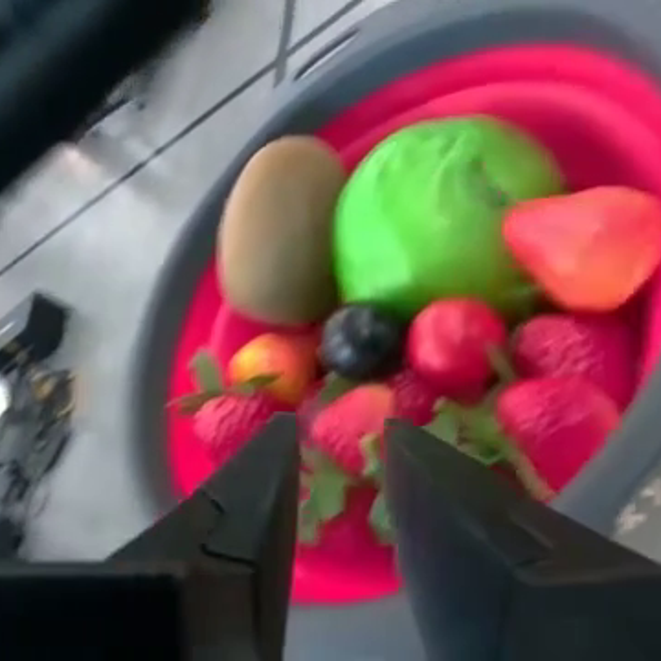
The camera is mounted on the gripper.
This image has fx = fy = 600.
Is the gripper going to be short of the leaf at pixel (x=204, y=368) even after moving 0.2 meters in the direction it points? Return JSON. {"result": false}
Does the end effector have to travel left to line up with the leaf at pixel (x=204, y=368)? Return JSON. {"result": true}
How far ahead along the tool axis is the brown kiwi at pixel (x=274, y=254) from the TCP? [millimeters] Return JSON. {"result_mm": 110}
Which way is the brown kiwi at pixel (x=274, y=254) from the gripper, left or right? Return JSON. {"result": "left"}
